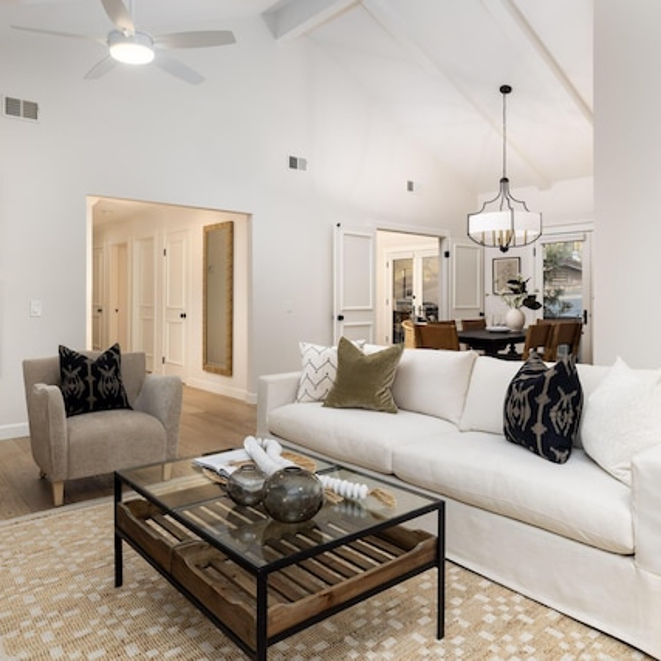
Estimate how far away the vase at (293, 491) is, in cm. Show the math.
Opposite edges: (261, 499), (325, 498)
Real size: about 19.6 cm
Size in pixels = sqrt((325 - 261)^2 + (499 - 498)^2) = 64 px
Focal length: about 570 px
Distance from the camera = focal length * real size / size in pixels = 570 * 19.6 / 64 = 174.6 cm
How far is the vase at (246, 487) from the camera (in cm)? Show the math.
Opposite edges: (246, 464), (246, 506)
Real size: about 14.2 cm
Size in pixels = 506 - 464 = 42 px
Distance from the camera = focal length * real size / size in pixels = 570 * 14.2 / 42 = 192.7 cm
